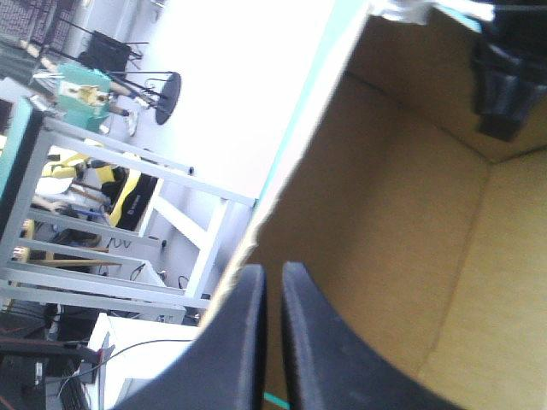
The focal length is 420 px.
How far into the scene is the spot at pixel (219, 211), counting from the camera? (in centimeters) It's about 263.6 centimeters away.
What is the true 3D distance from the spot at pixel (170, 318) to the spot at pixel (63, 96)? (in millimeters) About 2878 millimeters.
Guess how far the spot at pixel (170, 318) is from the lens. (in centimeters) Approximately 256.3 centimeters.
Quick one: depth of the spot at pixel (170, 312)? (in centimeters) It's 253.5 centimeters away.
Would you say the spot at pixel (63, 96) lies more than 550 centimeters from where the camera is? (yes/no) no
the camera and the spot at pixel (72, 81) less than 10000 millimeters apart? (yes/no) yes
